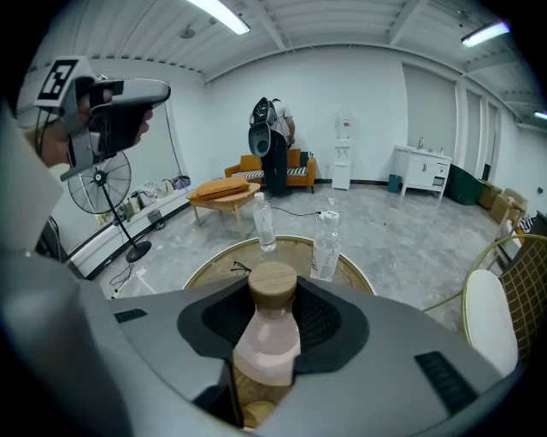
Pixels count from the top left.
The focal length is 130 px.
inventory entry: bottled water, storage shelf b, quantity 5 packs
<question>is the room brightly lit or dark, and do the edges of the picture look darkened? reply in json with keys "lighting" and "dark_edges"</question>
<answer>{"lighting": "bright", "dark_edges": true}</answer>
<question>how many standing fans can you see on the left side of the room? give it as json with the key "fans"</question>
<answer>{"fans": 1}</answer>
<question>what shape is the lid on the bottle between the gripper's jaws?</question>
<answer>round, like a short cylinder</answer>
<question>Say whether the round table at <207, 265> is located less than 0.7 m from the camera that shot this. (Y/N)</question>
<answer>Y</answer>
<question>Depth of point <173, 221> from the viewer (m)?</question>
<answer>The depth is 1.91 m.</answer>
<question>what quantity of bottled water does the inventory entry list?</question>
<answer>the entry lists 5 packs of bottled water.</answer>
